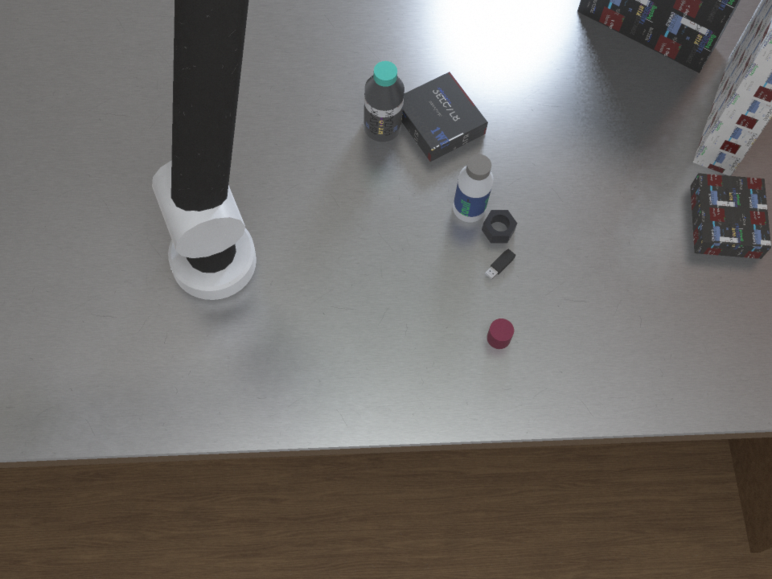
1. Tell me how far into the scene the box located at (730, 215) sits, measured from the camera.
roughly 4.2 ft
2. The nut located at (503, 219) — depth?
roughly 4.2 ft
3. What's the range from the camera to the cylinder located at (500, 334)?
roughly 3.9 ft
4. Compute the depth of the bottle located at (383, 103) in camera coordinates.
roughly 4.1 ft
